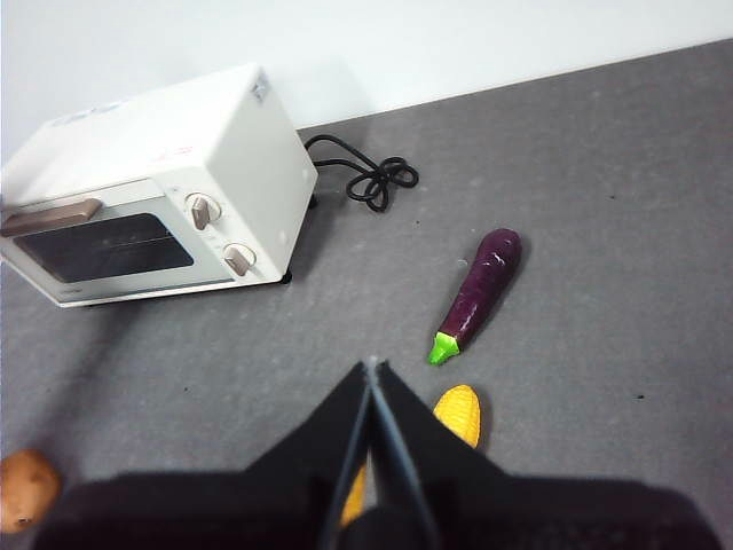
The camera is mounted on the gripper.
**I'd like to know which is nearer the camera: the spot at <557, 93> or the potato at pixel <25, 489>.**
potato at pixel <25, 489>

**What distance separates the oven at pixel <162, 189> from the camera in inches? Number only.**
20.7

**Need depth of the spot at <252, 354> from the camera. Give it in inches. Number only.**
23.2

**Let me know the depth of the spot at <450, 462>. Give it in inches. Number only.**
3.3

